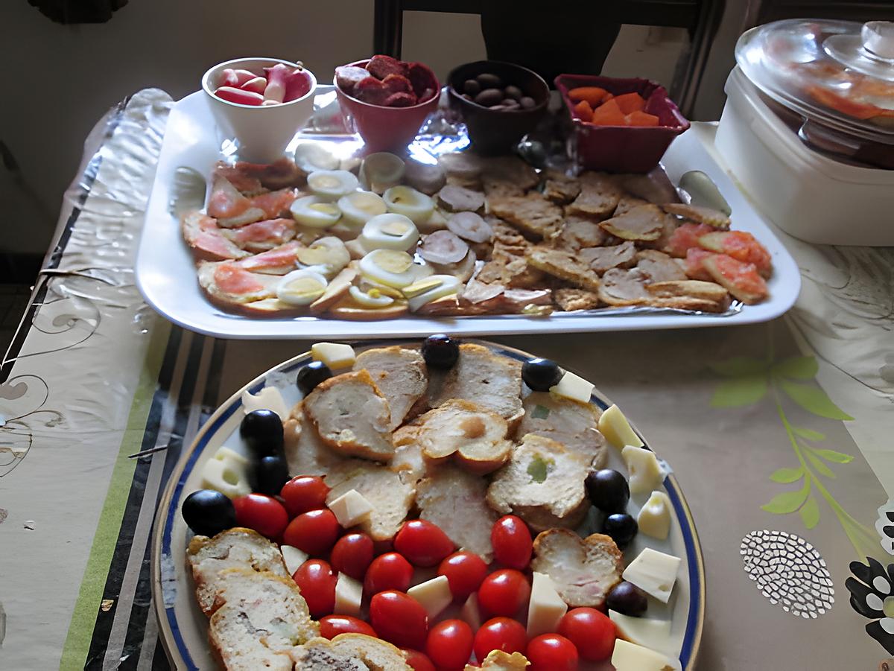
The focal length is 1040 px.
the toasted bread at pixel column 541, row 484 width, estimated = 0.052 m
farther from lens, the white ceramic cup at pixel column 258, row 120 or the toasted bread at pixel column 541, row 484 = the white ceramic cup
length estimate for the bread slice at pixel column 460, row 436 = 0.068 m
the white rectangular serving platter at pixel column 207, row 319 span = 0.445 m
width across the white ceramic cup at pixel column 258, row 120 = 0.083 m
the pink ceramic bowl at pixel column 384, row 119 width (real) = 0.071 m
